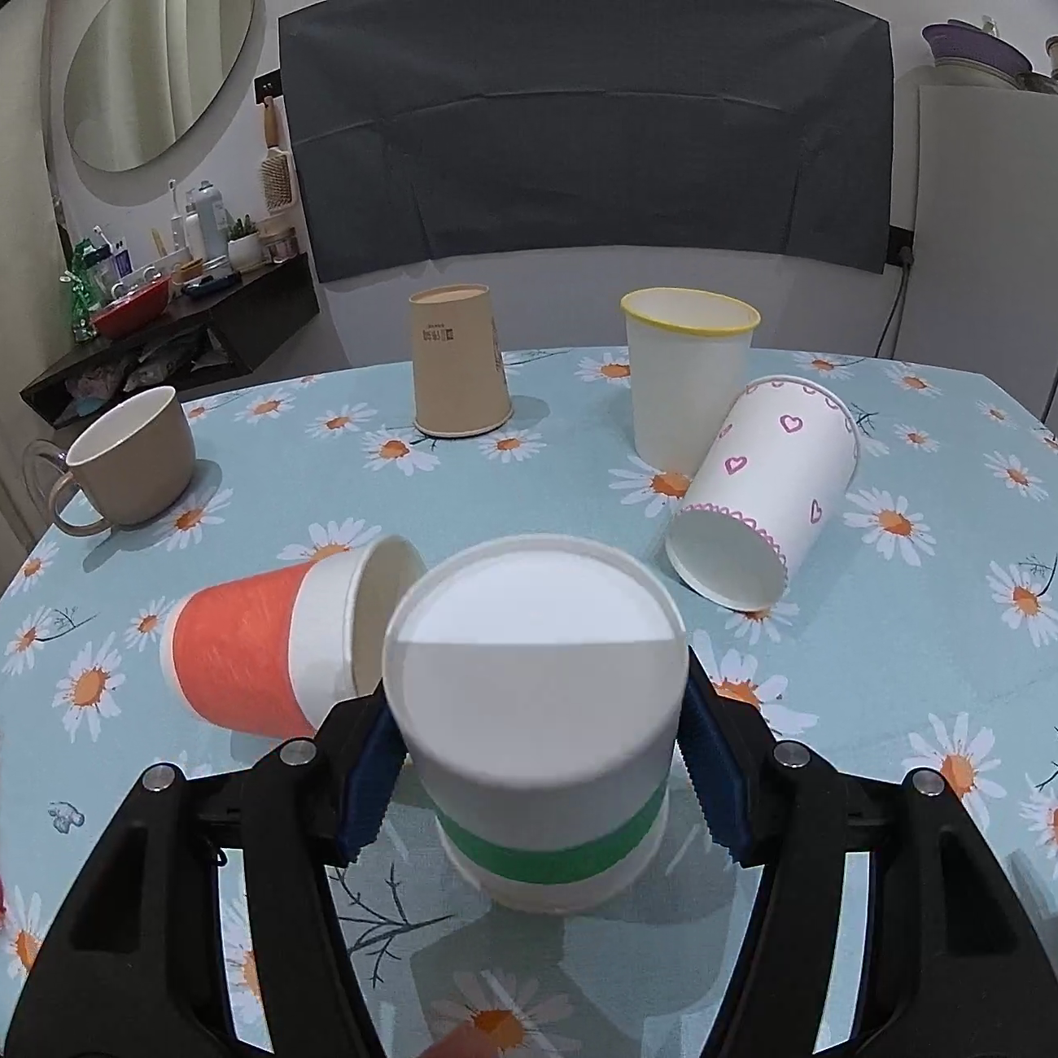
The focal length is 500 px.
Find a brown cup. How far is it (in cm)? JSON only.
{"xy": [458, 361], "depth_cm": 28.9}
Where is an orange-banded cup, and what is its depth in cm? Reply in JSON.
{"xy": [275, 652], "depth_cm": 12.2}
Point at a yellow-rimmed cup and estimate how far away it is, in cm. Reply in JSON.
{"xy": [686, 378], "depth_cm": 22.9}
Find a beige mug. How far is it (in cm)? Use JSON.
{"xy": [128, 463], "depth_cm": 23.9}
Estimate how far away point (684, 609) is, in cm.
20.1
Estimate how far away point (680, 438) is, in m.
0.256
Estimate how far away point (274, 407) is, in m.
0.387
